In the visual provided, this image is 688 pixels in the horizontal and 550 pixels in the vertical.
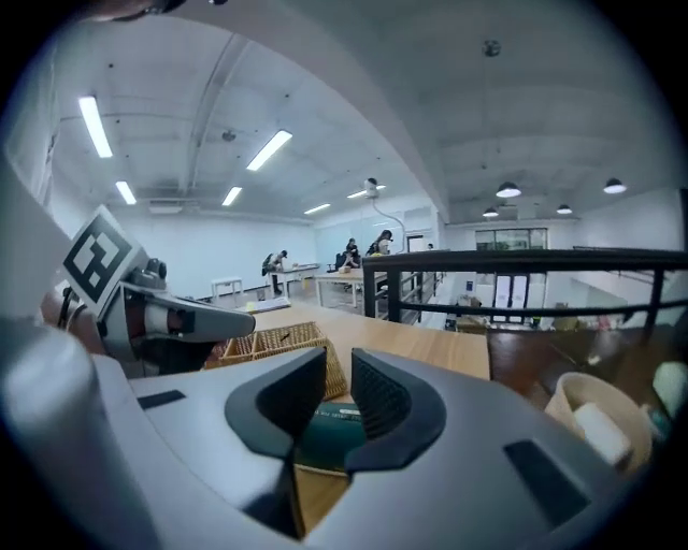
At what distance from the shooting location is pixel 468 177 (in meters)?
3.840

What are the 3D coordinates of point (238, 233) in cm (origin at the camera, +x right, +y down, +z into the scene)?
(-350.6, -125.0, 493.3)

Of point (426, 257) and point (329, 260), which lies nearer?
point (426, 257)

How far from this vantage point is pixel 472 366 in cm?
29.3

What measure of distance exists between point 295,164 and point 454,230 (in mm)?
5637

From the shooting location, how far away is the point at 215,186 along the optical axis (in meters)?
3.930

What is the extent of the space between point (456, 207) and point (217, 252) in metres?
8.242

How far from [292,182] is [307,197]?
138.7 centimetres

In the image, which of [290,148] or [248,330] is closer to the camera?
[248,330]

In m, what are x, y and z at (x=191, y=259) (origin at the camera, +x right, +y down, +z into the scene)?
(-4.496, -0.325, 3.871)

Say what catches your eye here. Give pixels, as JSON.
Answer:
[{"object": "pack", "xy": [329, 430]}]

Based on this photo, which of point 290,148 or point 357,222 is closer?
point 290,148

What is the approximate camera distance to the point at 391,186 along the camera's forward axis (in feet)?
16.593

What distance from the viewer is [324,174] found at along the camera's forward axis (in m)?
4.645

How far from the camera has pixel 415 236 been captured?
16.480 ft

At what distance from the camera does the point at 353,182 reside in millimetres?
5090

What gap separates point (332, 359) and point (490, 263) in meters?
0.630

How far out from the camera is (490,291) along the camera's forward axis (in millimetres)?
4999
